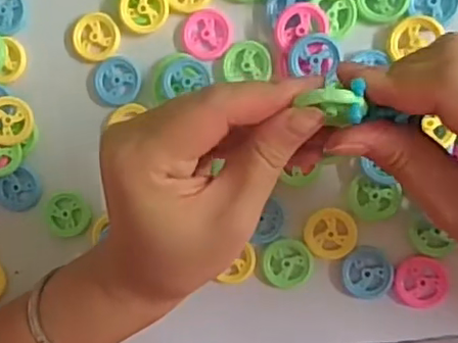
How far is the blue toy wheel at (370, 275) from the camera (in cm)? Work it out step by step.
Opposite edges: (367, 245), (367, 299)
Actual span ~ 3.1 cm
Span in the image = 299 - 245 = 54 px
Focal length ~ 630 px
Depth = focal length * actual span / span in the image = 630 * 3.1 / 54 = 36.2 cm
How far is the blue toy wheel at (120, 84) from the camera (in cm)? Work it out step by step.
Opposite edges: (117, 56), (117, 106)
Actual span ~ 3.1 cm
Span in the image = 106 - 56 = 50 px
Depth = focal length * actual span / span in the image = 630 * 3.1 / 50 = 39.1 cm
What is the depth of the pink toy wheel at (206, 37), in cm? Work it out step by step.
Opposite edges: (179, 35), (233, 35)
Actual span ~ 3.2 cm
Span in the image = 233 - 179 = 54 px
Depth = focal length * actual span / span in the image = 630 * 3.2 / 54 = 37.3 cm
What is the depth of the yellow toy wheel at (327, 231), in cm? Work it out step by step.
Opposite edges: (302, 234), (357, 234)
Actual span ~ 3.2 cm
Span in the image = 357 - 302 = 55 px
Depth = focal length * actual span / span in the image = 630 * 3.2 / 55 = 36.7 cm
